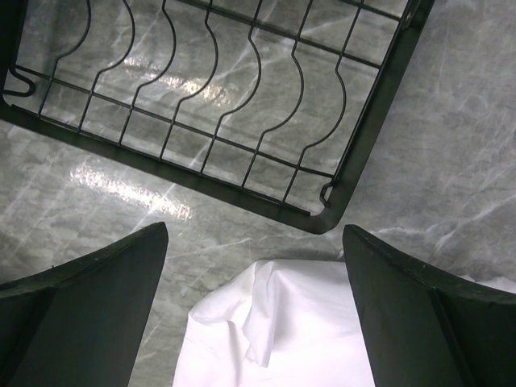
Q1. how far is the white cloth at (280, 326) away from the gripper tips
In meters, please.
A1. Measured at the fingertips, my distance to the white cloth at (280, 326) is 0.169 m.

